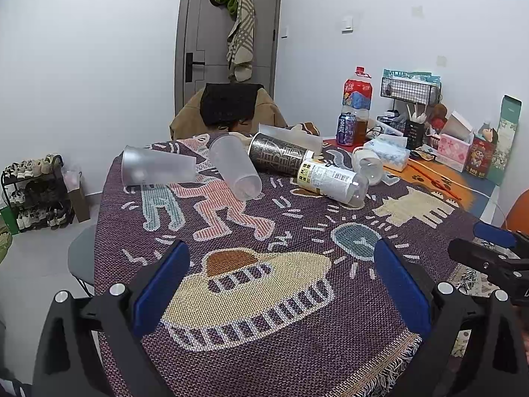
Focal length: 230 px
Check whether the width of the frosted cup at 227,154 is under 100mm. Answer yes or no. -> yes
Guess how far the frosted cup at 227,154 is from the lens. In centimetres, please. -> about 45.2cm
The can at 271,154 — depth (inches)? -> about 19.7in
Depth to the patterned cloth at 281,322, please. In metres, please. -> about 0.205m
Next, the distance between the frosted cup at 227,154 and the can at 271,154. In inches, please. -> about 3.9in
